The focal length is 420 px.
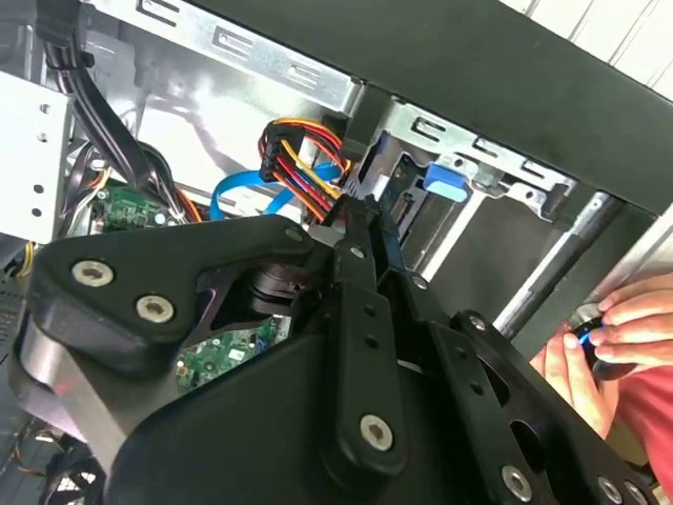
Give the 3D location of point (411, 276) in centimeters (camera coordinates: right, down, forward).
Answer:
(2.4, 0.8, 13.2)

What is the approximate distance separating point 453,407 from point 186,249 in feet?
0.20

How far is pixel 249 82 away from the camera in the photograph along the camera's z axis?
0.29m

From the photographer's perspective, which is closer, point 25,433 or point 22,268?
point 22,268

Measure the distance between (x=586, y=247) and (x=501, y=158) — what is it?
0.06 m

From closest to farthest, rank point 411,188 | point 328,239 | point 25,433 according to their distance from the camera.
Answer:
point 328,239 < point 411,188 < point 25,433

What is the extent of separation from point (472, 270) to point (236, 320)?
19.0 centimetres

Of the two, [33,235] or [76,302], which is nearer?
[76,302]

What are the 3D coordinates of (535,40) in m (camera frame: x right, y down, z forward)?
(0.063, -0.065, 0.129)

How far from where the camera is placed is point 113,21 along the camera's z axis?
221 millimetres

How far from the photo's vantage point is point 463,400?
7.7cm

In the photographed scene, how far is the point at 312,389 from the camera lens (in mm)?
74

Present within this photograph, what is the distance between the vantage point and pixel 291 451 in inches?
2.43

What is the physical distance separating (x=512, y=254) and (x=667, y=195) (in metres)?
0.07

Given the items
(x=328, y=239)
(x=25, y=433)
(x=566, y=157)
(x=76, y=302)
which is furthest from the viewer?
(x=25, y=433)

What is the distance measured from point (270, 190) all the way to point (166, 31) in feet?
0.68

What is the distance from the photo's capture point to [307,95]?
13.6 centimetres

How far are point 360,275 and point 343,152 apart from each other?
2.12 inches

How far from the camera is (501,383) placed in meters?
0.10

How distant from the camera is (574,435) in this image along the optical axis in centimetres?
8.7

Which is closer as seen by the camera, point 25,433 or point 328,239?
point 328,239

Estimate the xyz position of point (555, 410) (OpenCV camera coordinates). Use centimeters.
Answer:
(5.0, 3.6, 9.3)

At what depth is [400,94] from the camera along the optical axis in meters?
0.13
